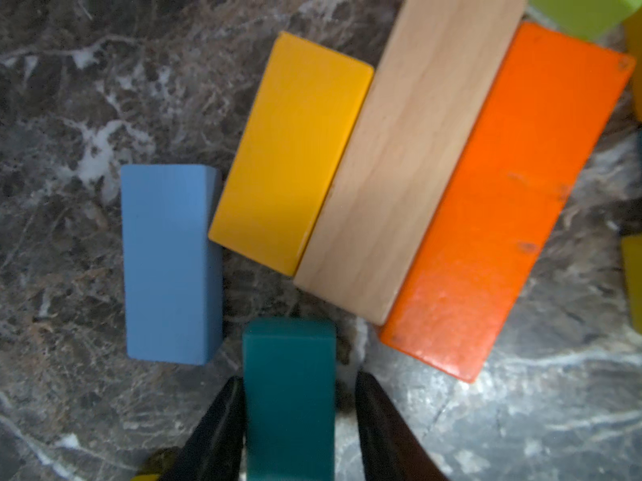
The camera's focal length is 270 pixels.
How far must you still advance to be level with the light blue block at (168,263)?
Answer:
1.0 cm or so.
Estimate the vertical offset, in the gripper's frame, from the end-effector axis to the light blue block at (168,263).
Answer:
Looks like 4.2 cm up.
Is the target, the light blue block at (168,263), left or right of where the fingers are?
Answer:
Left.
how much left or right till im lined up with the teal block at (289,396)
Answer:
0.2 cm to the left, roughly.
